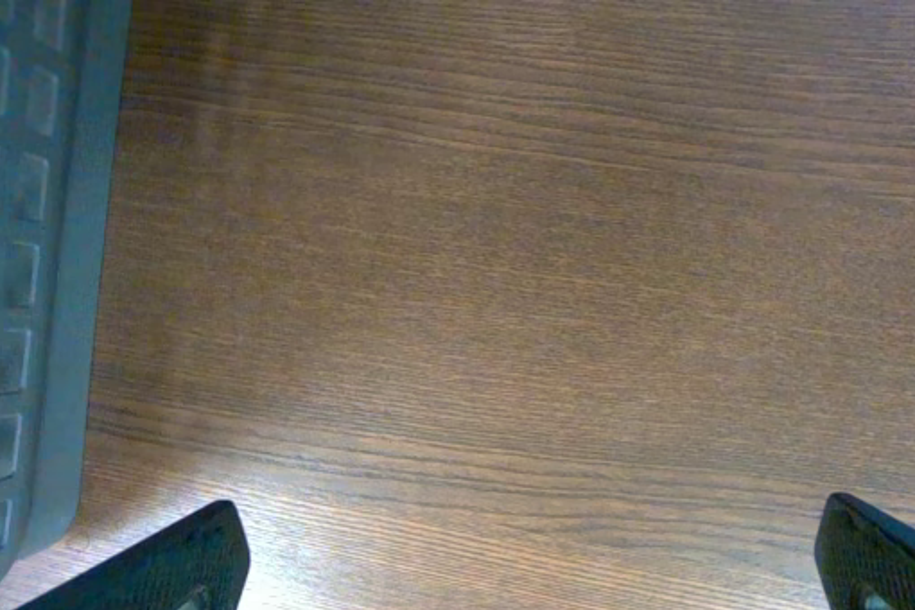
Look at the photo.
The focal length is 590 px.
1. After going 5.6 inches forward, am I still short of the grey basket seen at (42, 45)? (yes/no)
Yes
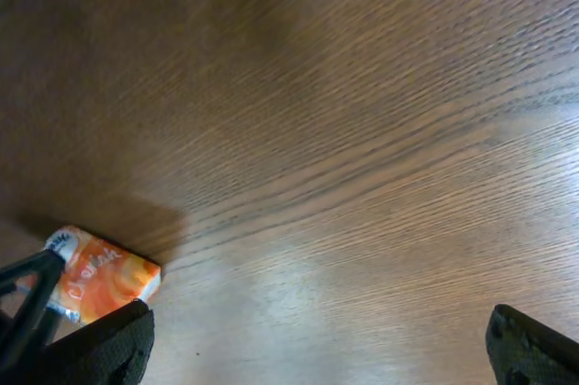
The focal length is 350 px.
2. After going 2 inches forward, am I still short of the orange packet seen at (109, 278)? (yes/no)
Yes
